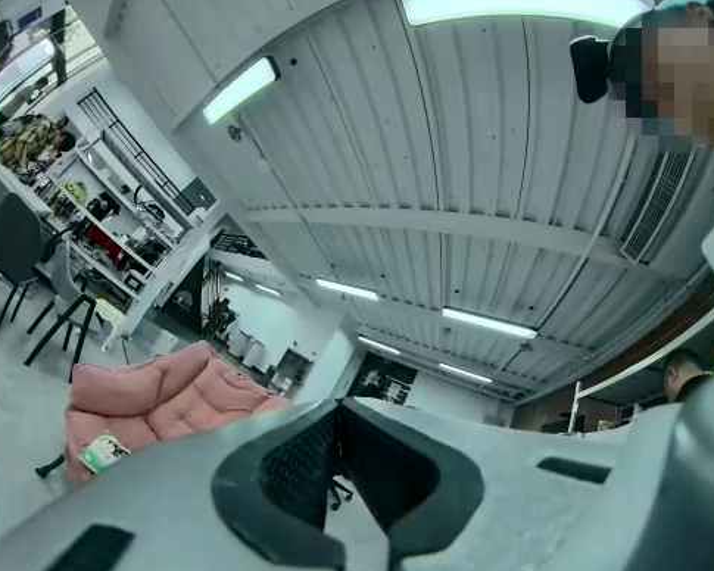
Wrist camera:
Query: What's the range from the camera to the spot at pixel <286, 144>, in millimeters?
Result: Approx. 2244 millimeters
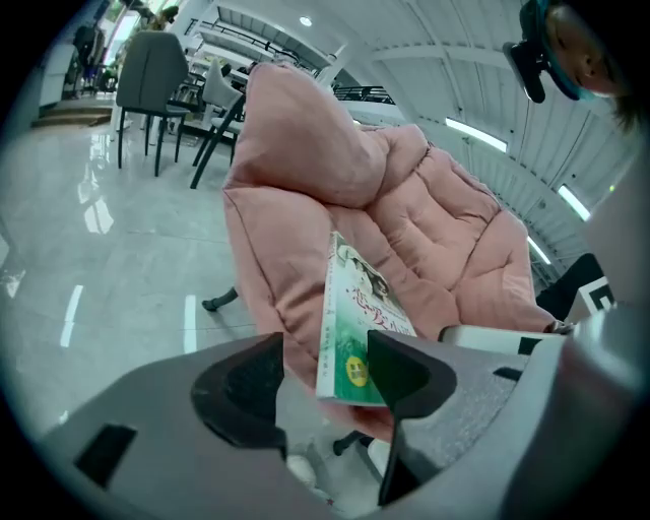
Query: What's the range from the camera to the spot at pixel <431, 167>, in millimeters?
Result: Approx. 460 millimeters
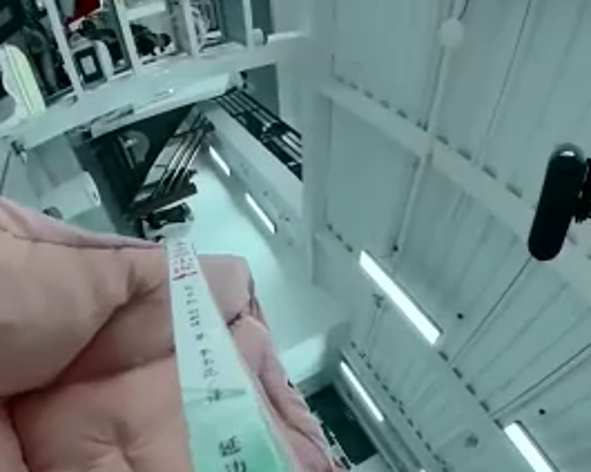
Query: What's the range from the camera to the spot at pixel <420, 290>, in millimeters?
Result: Approx. 2794 millimeters
